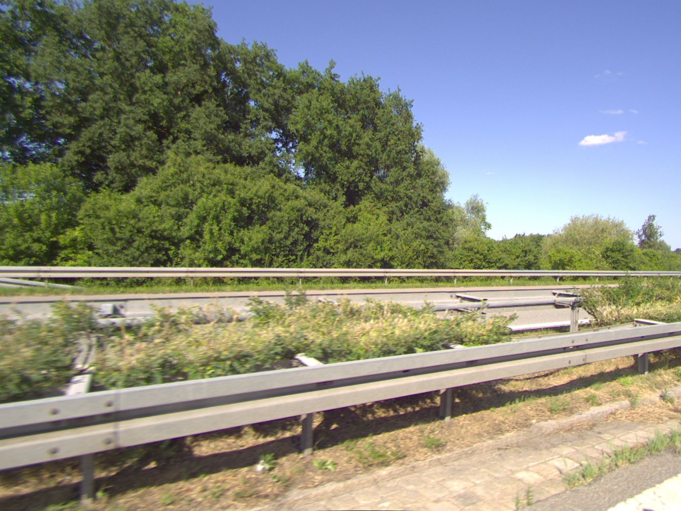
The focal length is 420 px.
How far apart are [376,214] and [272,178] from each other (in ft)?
19.0

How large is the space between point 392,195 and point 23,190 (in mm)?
17692

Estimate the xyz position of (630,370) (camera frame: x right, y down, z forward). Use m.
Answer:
(3.66, 1.39, 5.04)

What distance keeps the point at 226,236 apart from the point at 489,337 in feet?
50.3

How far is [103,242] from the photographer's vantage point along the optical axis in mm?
15882

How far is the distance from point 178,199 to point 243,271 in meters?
4.66

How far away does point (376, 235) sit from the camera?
808 inches

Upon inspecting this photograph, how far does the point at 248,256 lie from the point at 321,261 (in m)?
3.39

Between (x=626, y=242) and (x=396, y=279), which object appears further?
(x=626, y=242)

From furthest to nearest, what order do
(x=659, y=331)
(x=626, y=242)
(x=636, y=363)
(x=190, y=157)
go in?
1. (x=626, y=242)
2. (x=190, y=157)
3. (x=636, y=363)
4. (x=659, y=331)

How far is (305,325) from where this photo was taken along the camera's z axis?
3.24 metres

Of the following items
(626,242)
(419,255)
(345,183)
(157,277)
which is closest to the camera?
(157,277)

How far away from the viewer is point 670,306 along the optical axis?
5237 mm

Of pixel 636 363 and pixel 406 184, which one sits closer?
pixel 636 363

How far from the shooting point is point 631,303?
594 cm

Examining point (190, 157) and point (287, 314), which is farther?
point (190, 157)

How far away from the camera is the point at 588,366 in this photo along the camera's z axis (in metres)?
5.10

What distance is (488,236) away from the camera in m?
25.5

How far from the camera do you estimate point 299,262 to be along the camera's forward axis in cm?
1911

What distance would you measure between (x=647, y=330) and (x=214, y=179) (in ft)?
57.4

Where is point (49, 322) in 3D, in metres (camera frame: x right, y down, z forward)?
(-1.96, 0.43, 2.96)

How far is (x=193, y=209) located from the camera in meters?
17.3

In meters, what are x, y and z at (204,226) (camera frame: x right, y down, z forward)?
(-5.35, -1.11, 16.97)
